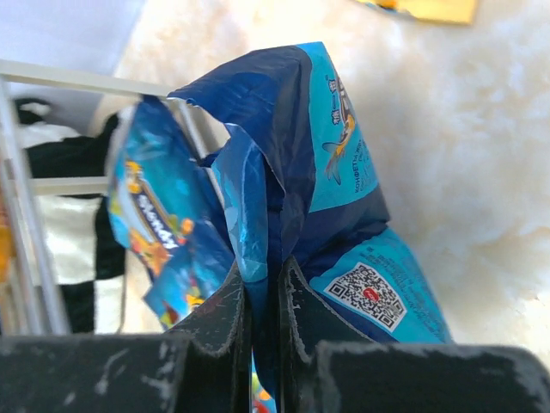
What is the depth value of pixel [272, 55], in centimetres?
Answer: 13.5 cm
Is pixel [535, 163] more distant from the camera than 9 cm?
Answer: yes
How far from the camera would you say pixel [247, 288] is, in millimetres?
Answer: 103 mm
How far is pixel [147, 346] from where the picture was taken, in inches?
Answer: 1.3 in
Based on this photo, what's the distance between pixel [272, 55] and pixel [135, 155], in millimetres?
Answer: 281 mm
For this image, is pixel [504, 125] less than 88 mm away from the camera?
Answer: no
